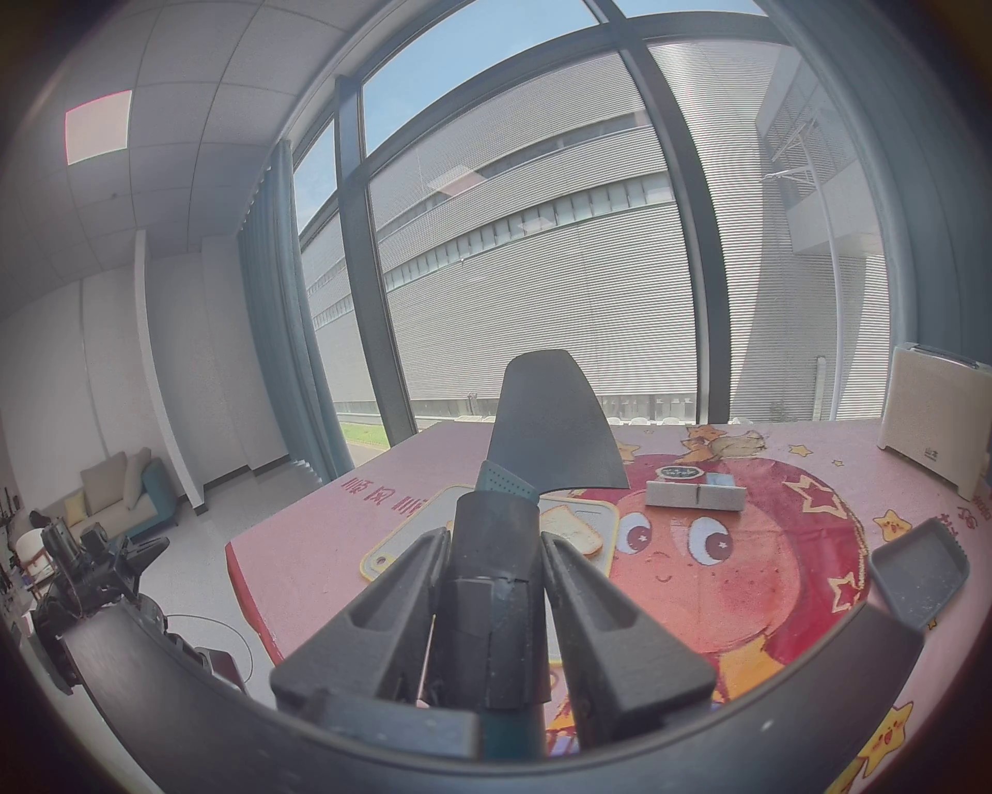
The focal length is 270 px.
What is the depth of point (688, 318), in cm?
74.2
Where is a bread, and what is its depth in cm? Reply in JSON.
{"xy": [559, 519], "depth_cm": 27.9}
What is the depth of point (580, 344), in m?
0.970
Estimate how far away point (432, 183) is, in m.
1.045
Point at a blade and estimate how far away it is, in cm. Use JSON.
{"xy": [553, 439], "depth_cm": 11.5}
